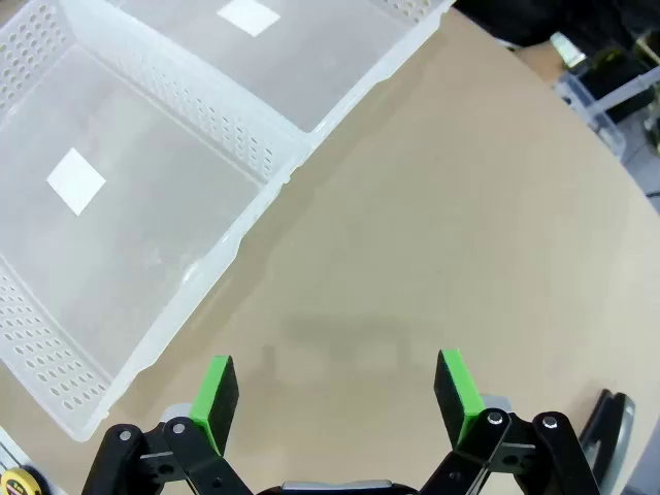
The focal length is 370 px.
<question>How far back from the lens is the spot at (270,471) in cm? A rough figure will do. Use a full sentence.</question>
<answer>The camera sees the spot at (270,471) at a depth of 24 cm.</answer>
<question>How far back from the lens is the spot at (383,17) in cm? A rough figure will do. Use a full sentence.</question>
<answer>The camera sees the spot at (383,17) at a depth of 30 cm.</answer>
<question>How far back from the lens is the spot at (145,287) in cm? A rough figure will do. Use a full sentence.</question>
<answer>The camera sees the spot at (145,287) at a depth of 24 cm.</answer>
<question>How far back from the lens is the spot at (252,261) in cm? A rough figure will do. Use a full sentence.</question>
<answer>The camera sees the spot at (252,261) at a depth of 26 cm.</answer>
<question>How far back from the lens is the spot at (410,220) in cm? A rough figure will do. Use a full sentence.</question>
<answer>The camera sees the spot at (410,220) at a depth of 28 cm.</answer>
